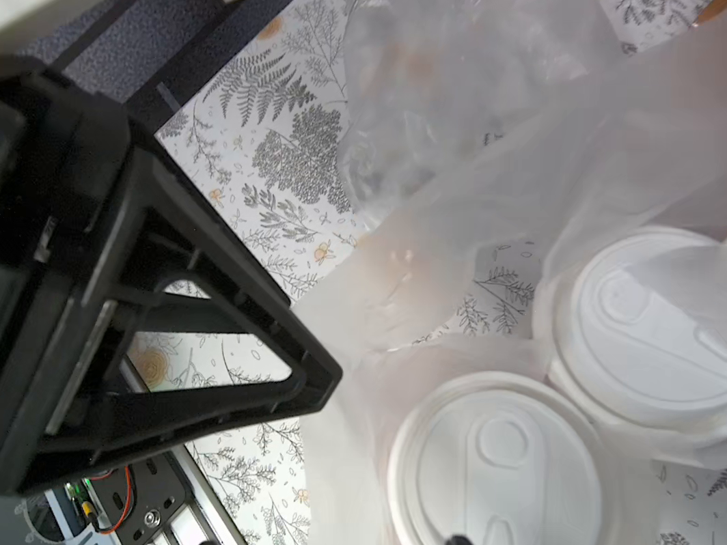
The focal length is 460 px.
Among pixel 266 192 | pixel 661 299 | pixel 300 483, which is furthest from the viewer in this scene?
pixel 266 192

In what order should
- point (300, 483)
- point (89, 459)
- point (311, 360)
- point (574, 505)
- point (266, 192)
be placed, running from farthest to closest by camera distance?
point (266, 192) > point (300, 483) > point (574, 505) > point (311, 360) > point (89, 459)

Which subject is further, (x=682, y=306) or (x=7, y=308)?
(x=682, y=306)

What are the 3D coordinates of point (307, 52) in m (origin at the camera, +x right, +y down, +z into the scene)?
(-0.066, -0.235, 0.541)

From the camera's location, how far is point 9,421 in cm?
9.0

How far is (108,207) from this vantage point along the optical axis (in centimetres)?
9.5

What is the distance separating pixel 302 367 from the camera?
138mm

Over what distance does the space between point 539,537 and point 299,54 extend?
515 millimetres

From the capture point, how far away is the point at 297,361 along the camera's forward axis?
5.38 inches

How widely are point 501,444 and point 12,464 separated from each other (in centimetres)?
16.0

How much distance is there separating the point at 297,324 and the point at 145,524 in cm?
33.8

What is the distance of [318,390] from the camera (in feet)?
0.473

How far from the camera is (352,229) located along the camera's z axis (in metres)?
0.442

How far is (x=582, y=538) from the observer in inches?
6.58

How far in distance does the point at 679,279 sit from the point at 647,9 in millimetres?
389

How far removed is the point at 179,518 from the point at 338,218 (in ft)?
0.946

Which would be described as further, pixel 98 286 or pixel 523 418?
pixel 523 418

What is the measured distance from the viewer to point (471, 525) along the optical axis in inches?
6.84

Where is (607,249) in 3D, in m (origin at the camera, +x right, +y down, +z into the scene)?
(0.104, -0.008, 0.207)

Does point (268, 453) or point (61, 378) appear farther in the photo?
point (268, 453)

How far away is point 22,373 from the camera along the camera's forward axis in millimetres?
90

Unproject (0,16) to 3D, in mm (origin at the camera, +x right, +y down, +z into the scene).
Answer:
(-64, -42, 79)
